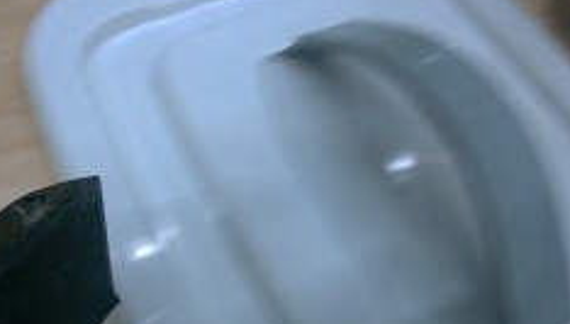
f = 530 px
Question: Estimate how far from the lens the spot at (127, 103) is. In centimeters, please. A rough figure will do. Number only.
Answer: 18

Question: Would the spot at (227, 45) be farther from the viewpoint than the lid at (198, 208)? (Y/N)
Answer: Y

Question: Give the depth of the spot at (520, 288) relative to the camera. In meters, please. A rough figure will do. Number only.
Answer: 0.12

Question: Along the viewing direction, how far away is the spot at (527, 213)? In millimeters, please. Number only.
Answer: 121

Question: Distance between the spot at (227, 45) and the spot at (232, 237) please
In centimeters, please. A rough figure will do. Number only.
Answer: 7

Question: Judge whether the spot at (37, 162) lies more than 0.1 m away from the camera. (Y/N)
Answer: Y

